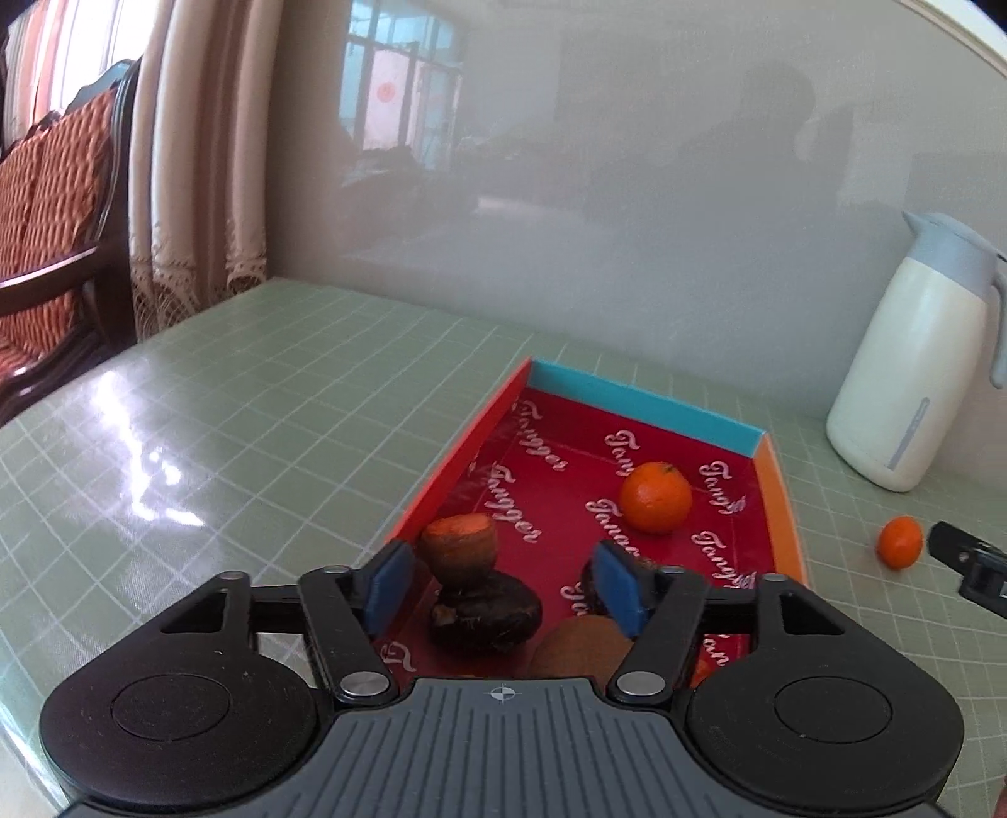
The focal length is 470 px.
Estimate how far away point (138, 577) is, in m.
0.169
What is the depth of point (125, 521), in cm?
19.2
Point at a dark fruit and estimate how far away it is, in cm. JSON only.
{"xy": [488, 608], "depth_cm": 16.5}
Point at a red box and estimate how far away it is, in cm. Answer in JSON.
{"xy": [779, 504], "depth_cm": 21.5}
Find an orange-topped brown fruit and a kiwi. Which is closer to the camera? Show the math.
Orange-topped brown fruit: pixel (459, 549), depth ≈ 17.3 cm
Kiwi: pixel (582, 645), depth ≈ 14.5 cm
Comparison: 14.5 < 17.3
Answer: kiwi
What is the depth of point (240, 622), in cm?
7.1
